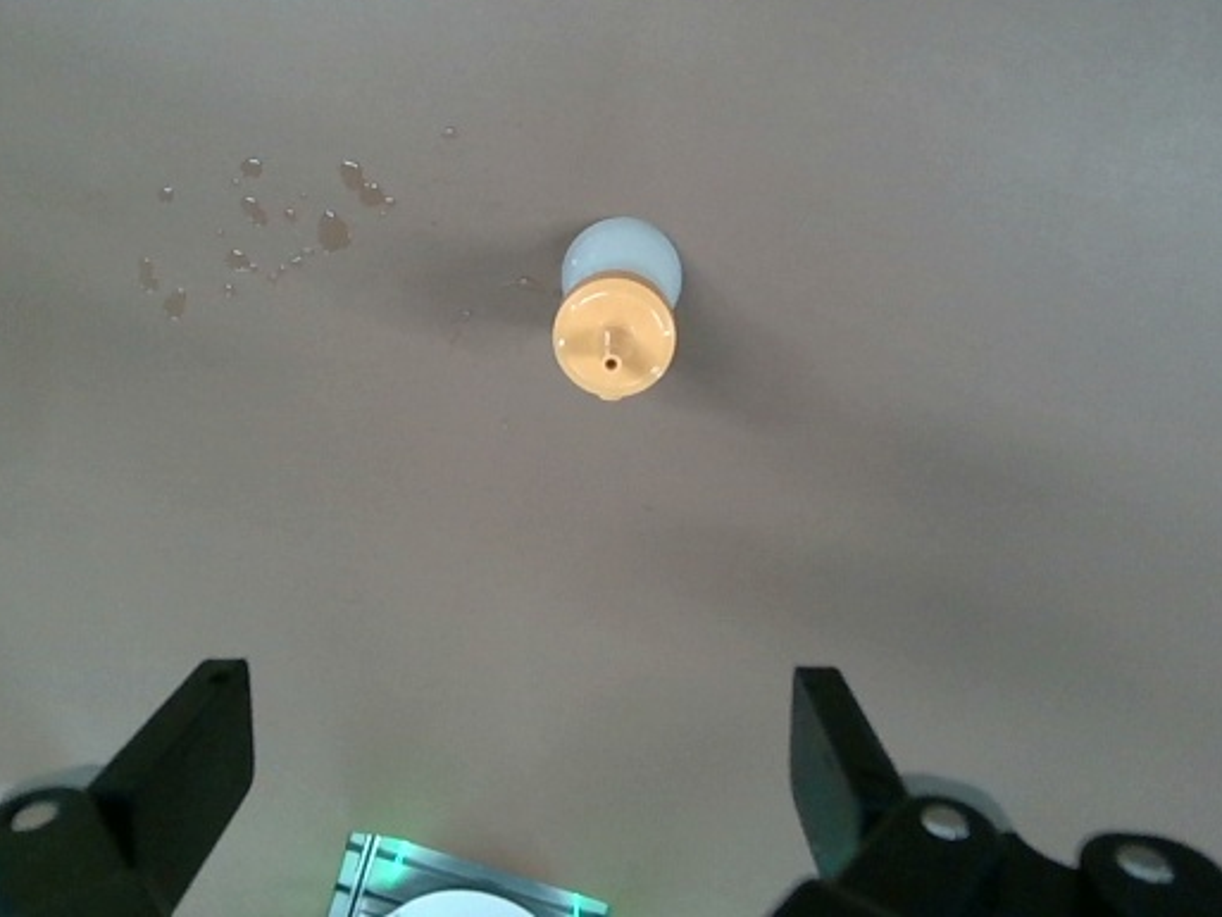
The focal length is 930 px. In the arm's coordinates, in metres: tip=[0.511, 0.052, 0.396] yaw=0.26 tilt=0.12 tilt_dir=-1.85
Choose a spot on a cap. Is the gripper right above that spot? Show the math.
Cap: at (611, 344)
Where the gripper would land: (593, 368)
Offset right in the picture ~ 0.008 m
Offset up in the picture ~ 0.010 m
Picture right, in the arm's axes = (cos(yaw), sin(yaw)) = (cos(0.26), sin(0.26)) = (0.966, 0.257)
Picture up, in the arm's axes = (-sin(yaw), cos(yaw)) = (-0.257, 0.966)
Move = offset right * picture right + offset up * picture up = 0.008 * (0.966, 0.257) + 0.010 * (-0.257, 0.966) = (0.005, 0.012) m
Goal = tip + move = (0.511, 0.052) + (0.005, 0.012) = (0.516, 0.064) m
Length of the move = sqrt(0.005**2 + 0.012**2) = 0.013 m
Lined up (within 0.02 m)? 0.013 < 0.02, so yes
